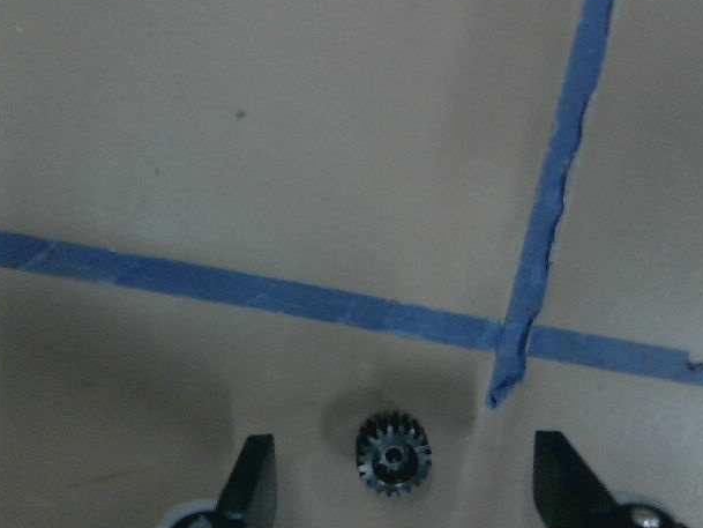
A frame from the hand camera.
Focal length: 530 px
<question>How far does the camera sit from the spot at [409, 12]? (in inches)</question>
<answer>5.7 inches</answer>
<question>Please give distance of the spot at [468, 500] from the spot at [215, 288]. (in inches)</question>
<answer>4.0 inches</answer>
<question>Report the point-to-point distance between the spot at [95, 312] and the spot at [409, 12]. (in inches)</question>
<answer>4.8 inches</answer>
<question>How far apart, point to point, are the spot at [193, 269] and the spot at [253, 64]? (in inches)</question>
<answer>2.3 inches</answer>
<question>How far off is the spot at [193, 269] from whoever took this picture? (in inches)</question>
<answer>6.0 inches</answer>
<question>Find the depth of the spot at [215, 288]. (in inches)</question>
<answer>6.1 inches</answer>
